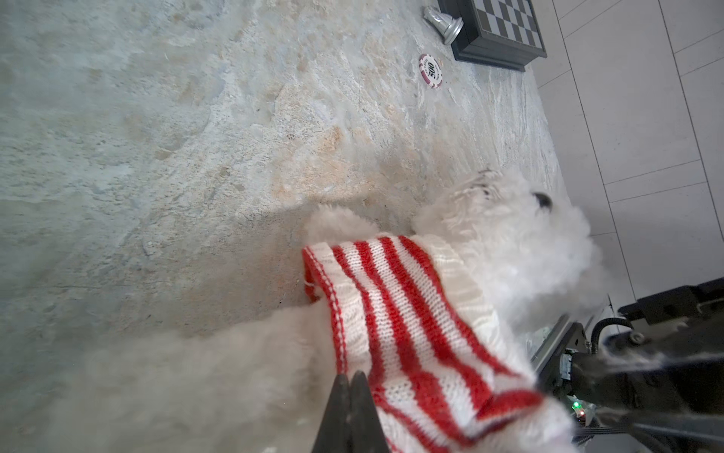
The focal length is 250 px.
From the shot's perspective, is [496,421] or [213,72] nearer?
[496,421]

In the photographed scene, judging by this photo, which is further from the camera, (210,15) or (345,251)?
(210,15)

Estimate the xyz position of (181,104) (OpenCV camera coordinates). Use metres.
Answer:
(-0.109, -0.083, 0.163)

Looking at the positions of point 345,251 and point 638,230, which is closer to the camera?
point 345,251

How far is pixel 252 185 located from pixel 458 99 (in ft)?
1.036

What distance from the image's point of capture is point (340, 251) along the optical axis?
0.458 ft

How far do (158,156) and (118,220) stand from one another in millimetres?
41

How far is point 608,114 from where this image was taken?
507 millimetres

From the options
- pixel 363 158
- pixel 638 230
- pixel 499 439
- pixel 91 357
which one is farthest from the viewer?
pixel 638 230

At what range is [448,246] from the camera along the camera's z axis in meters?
0.145

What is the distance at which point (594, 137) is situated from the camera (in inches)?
20.87

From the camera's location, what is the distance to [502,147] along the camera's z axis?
40.3cm

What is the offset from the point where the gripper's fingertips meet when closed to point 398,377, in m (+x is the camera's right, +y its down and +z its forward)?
(0.022, 0.004, 0.014)

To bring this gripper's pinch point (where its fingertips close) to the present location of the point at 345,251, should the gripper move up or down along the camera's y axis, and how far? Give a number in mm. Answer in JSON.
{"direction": "up", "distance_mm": 45}

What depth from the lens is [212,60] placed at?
178 mm

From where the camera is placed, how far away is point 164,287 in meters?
0.145

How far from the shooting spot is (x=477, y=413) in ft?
0.342

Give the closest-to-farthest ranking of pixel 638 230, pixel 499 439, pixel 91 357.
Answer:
1. pixel 499 439
2. pixel 91 357
3. pixel 638 230

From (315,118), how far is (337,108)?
27 millimetres

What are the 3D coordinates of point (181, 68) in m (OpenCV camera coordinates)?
(-0.111, -0.107, 0.167)

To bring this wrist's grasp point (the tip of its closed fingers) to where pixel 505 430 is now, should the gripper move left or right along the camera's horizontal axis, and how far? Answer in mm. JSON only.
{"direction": "right", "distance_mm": 64}

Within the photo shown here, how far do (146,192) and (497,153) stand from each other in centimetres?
43.7

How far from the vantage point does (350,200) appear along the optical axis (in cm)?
22.5

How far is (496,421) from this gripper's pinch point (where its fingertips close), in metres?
0.064

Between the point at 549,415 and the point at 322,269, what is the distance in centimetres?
11.3

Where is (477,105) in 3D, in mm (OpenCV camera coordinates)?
(190, -189, 377)

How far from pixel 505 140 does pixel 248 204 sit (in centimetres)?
42.2
